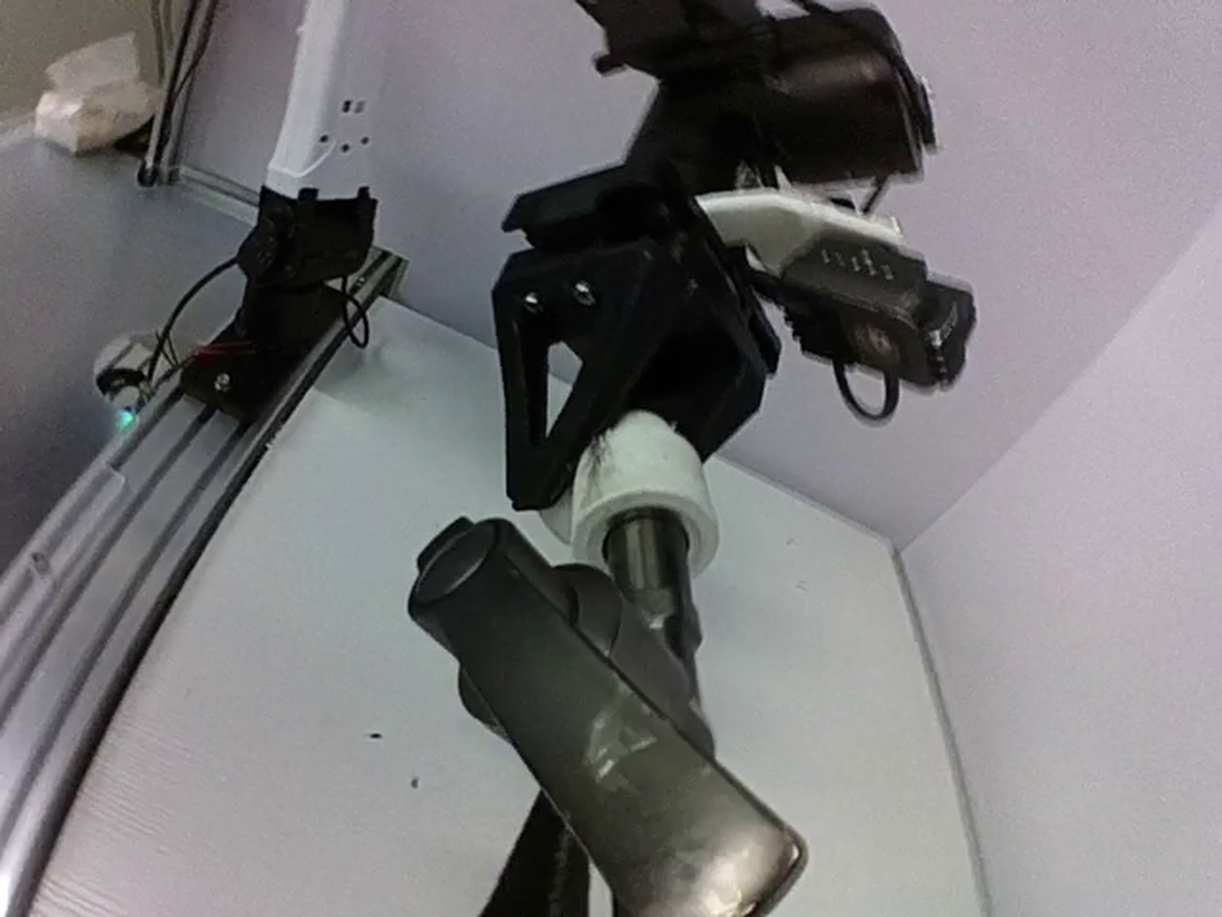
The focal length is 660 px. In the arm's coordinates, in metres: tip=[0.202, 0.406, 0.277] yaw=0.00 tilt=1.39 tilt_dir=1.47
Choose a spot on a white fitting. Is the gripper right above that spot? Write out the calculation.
White fitting: at (638, 467)
Spot straight below the gripper: below the picture
Error right in the picture ≈ 0.011 m
Error up in the picture ≈ 0.088 m
Picture right, in the arm's axes = (cos(yaw), sin(yaw)) = (cos(0.00), sin(0.00)) = (1.000, 0.000)
Picture up, in the arm's axes = (-sin(yaw), cos(yaw)) = (0.000, 1.000)
Move = error right * picture right + error up * picture up = 0.011 * (1.000, 0.000) + 0.088 * (0.000, 1.000) = (0.011, 0.088) m
Goal = tip + move = (0.202, 0.406) + (0.011, 0.088) = (0.213, 0.494) m
Length of the move = sqrt(0.011^2 + 0.088^2) = 0.089 m
Lined up (within 0.02 m)? 0.089 >= 0.02, so no
